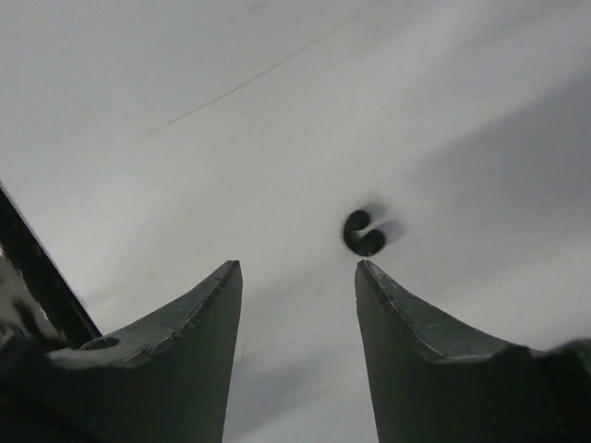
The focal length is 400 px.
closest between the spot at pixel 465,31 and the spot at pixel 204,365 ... The spot at pixel 204,365
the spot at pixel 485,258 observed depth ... 23 centimeters
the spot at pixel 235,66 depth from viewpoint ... 21 centimeters
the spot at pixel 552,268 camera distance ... 23 centimeters
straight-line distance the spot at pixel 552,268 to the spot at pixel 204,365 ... 22 centimeters
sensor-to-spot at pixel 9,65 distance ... 22 centimeters
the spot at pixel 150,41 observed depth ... 21 centimeters
